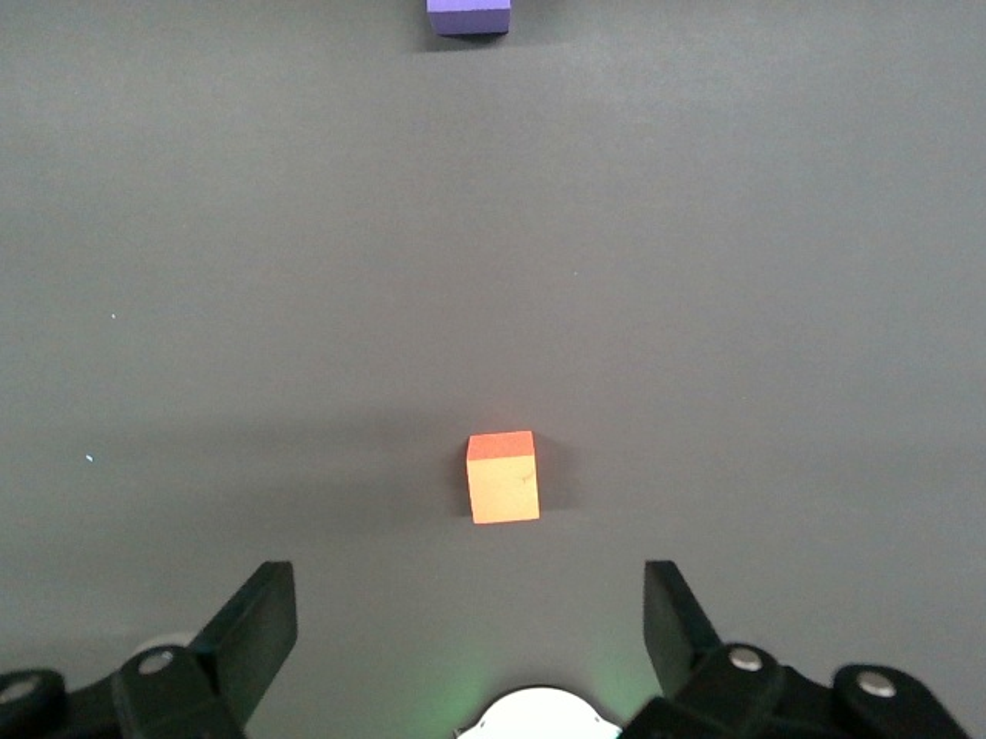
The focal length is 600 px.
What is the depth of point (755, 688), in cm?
9.6
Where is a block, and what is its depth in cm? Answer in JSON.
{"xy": [501, 468], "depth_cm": 52.5}
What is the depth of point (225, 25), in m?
0.479
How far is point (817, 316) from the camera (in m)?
0.539
